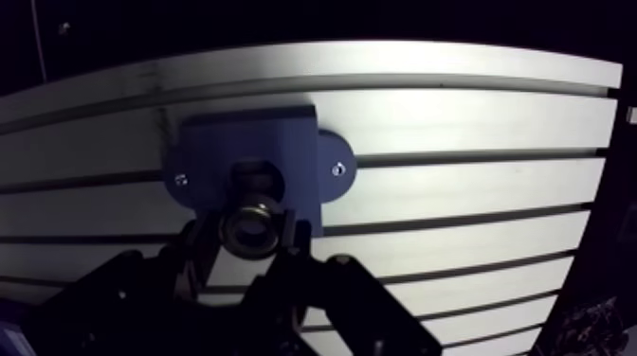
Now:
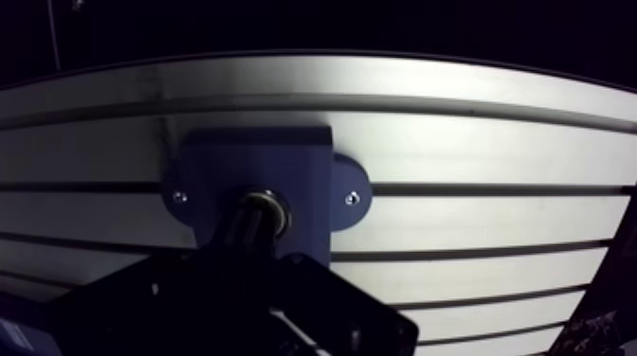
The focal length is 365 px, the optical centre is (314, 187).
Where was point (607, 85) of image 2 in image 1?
[568, 53]
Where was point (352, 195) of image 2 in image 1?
[338, 166]
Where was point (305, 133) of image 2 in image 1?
[292, 112]
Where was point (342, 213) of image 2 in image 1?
[330, 184]
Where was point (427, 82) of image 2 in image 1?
[397, 60]
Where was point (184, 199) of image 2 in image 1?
[184, 181]
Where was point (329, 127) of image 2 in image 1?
[313, 105]
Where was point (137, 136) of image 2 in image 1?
[139, 127]
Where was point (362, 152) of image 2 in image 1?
[345, 127]
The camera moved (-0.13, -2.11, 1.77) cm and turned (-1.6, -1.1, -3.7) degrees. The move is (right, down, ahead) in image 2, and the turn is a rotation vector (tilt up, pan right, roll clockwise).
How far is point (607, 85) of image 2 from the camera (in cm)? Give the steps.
Same point in image 1: (568, 53)
Lens distortion: too large to triangulate
Estimated depth ≈ 16.6 cm
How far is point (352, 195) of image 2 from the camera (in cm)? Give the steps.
Same point in image 1: (338, 166)
Lens distortion: small
Without the rotation = (338, 166) rotated by (1.6, 1.1, 3.7) degrees = (347, 158)
Disparity in y = 158 − 195 = -37 px
Pixels from centre = 158 − 187 = -29 px
Depth = (focal length × move down − pixels from centre × move ahead) / disparity = (365 × (-2.11) − (-29) × 1.77) / (-37) = (-770.15 − (-51.33)) / (-37) = -718.82 / (-37) = 19.4 cm
